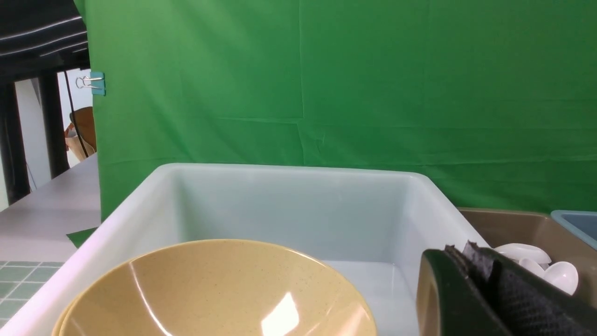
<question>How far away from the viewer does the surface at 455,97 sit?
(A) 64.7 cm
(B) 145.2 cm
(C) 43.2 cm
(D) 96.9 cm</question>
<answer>(A)</answer>
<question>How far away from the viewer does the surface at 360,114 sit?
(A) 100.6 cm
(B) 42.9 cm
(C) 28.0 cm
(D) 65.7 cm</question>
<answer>(D)</answer>
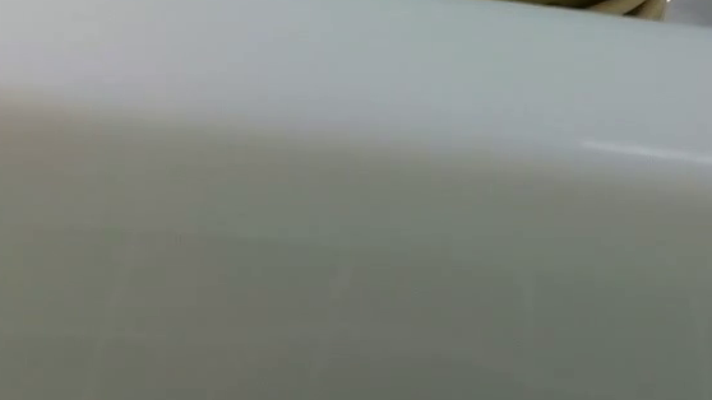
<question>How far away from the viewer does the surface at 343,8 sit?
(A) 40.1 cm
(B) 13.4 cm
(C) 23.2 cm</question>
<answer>(B)</answer>
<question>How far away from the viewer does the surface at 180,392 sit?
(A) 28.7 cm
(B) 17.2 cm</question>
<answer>(B)</answer>
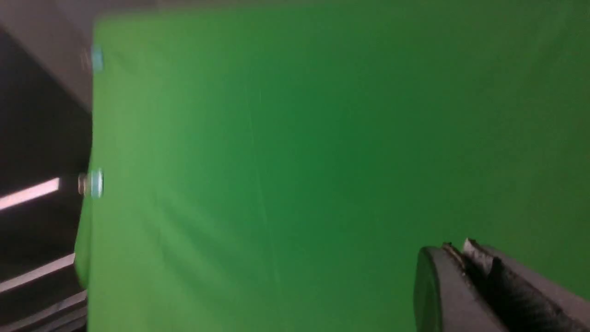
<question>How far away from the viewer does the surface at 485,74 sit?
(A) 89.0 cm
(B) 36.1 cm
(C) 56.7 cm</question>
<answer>(C)</answer>
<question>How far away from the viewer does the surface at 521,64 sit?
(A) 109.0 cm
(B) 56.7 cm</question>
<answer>(B)</answer>
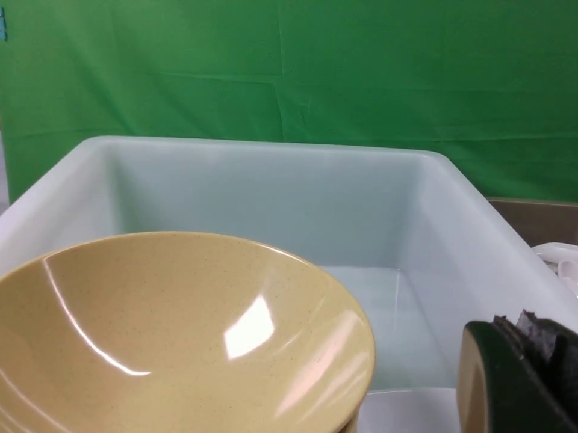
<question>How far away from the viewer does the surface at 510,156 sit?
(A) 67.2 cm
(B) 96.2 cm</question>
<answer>(A)</answer>
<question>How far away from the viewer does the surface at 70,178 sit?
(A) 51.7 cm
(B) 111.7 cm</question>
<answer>(A)</answer>
